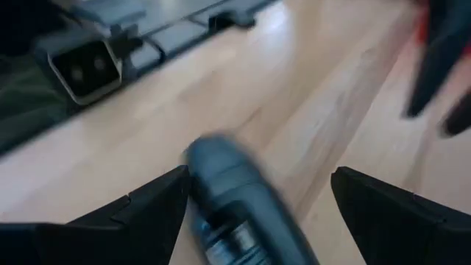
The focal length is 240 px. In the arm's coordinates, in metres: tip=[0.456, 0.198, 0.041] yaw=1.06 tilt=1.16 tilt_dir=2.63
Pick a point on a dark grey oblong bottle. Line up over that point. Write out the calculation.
Dark grey oblong bottle: pixel (235, 210)
Where the gripper would land: (260, 175)
Error right in the image ≈ -0.012 m
Error up in the image ≈ -0.018 m
Image right, in the arm's axes = (cos(yaw), sin(yaw)) = (cos(1.06), sin(1.06)) = (0.489, 0.872)
Image up, in the arm's axes = (-sin(yaw), cos(yaw)) = (-0.872, 0.489)
Move = error right × image right + error up × image up = -0.012 × (0.489, 0.872) + (-0.018) × (-0.872, 0.489) = (0.010, -0.019) m
Target = tip + move = (0.456, 0.198) + (0.010, -0.019) = (0.466, 0.179) m
Distance to move = √(0.010² + (-0.019)²) = 0.021 m
Lined up before the move (within 0.02 m)? 0.021 ≥ 0.02, so no
